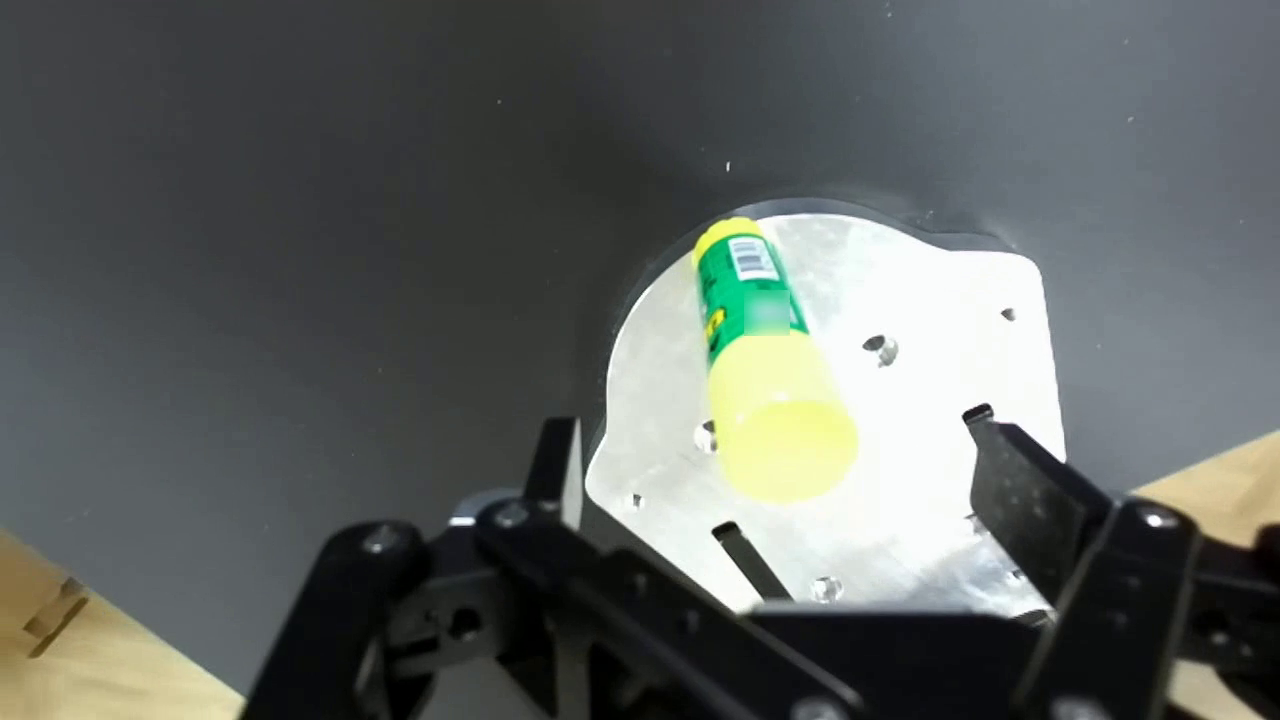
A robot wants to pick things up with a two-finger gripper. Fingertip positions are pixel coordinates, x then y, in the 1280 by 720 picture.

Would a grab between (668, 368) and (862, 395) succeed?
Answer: Yes

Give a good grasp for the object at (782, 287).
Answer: [[666, 401], [871, 344]]

